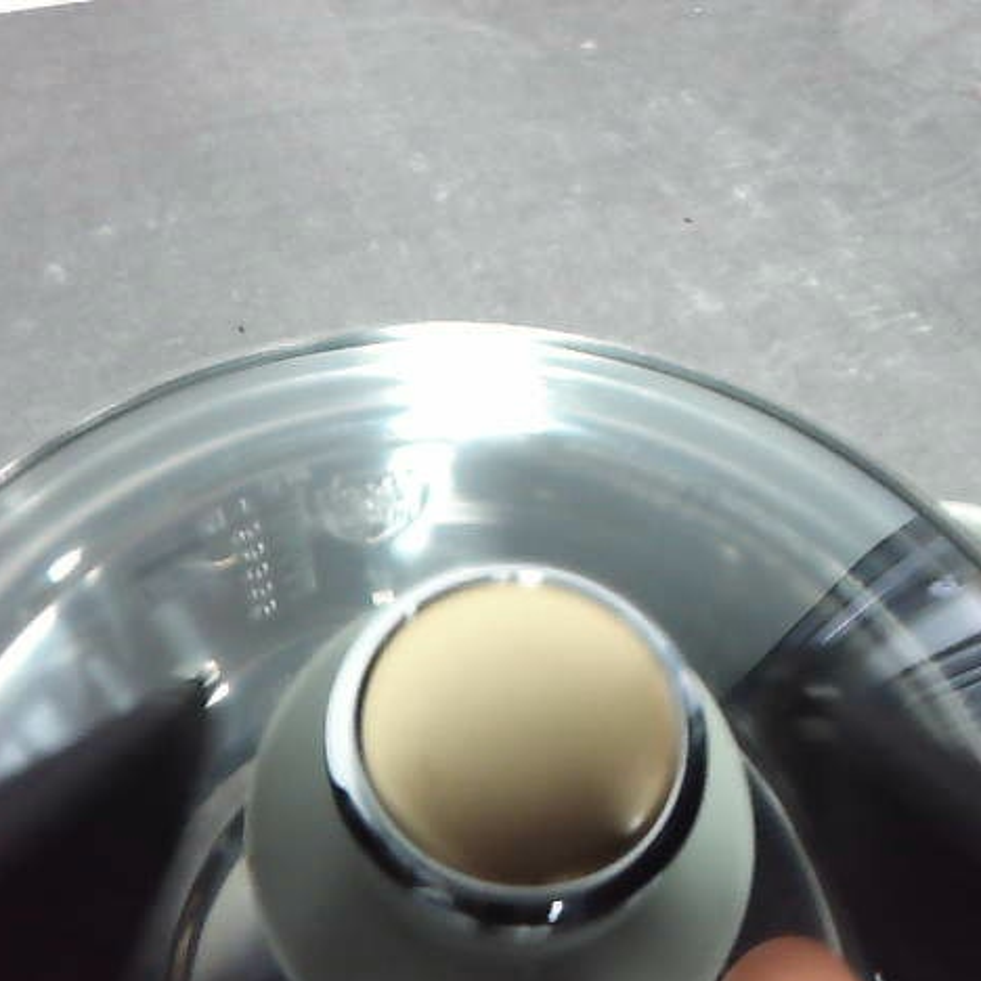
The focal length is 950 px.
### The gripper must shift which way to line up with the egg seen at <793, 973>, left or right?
right

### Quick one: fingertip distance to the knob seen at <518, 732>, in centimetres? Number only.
1.6

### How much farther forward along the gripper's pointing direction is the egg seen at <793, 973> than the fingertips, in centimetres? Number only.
5.0

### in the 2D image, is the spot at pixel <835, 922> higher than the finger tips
no

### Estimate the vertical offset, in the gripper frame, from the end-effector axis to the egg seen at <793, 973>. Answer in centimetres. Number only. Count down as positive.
9.3

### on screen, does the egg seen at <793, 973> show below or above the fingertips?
below

